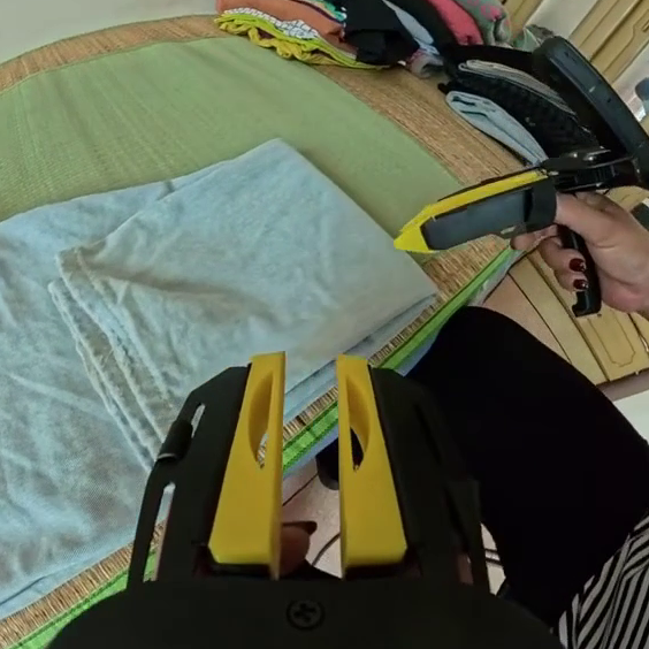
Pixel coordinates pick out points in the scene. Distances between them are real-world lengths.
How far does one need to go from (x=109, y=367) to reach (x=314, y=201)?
29.3 centimetres

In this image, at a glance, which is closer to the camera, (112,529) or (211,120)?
(112,529)

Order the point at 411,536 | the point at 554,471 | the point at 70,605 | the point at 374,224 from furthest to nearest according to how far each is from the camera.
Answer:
the point at 374,224 → the point at 554,471 → the point at 70,605 → the point at 411,536

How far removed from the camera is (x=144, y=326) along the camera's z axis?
0.813 feet

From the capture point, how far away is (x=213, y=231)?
1.083 ft

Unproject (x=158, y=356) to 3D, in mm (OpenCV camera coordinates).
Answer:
(-136, 23, 243)

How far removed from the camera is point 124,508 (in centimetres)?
18.6

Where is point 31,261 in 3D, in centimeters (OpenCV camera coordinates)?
(-30.7, -7.9, 25.4)

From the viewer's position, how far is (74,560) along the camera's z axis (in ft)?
0.49

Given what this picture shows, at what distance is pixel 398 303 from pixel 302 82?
577mm

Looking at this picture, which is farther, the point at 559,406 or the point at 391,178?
the point at 391,178

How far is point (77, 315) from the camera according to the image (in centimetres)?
24.0

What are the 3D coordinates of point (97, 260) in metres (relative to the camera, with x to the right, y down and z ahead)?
(-0.216, -0.068, 0.263)

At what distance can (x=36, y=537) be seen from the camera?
14.6 centimetres

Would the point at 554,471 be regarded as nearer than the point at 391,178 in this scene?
Yes

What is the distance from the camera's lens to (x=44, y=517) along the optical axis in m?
0.16

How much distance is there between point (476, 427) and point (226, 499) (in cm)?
36.2

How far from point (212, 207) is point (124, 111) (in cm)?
31.7

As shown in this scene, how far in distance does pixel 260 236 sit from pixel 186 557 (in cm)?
33.4

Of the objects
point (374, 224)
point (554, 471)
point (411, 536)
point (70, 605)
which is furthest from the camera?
point (374, 224)

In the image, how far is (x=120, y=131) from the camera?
391 millimetres

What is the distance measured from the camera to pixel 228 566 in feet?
0.18

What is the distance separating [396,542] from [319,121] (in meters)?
0.63
